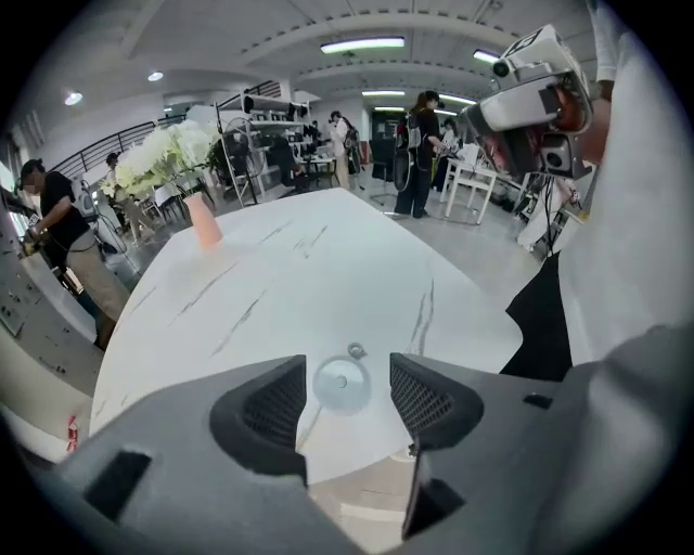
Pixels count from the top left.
The depth of the spot at pixel (385, 209) is 2398 millimetres.
The range from the camera to the spot at pixel (498, 256) is 1475 millimetres.
Comparing how far the spot at pixel (455, 324) and the spot at pixel (247, 289) are from the camera, the farther is the spot at pixel (247, 289).
In the comparison between the spot at pixel (386, 355) and the spot at pixel (422, 230), the closer to the camera is the spot at pixel (386, 355).
The real-world distance between the spot at pixel (455, 324) and the spot at pixel (498, 256) is approximately 2084 millimetres.
The depth of the spot at pixel (420, 265) is 259 millimetres.
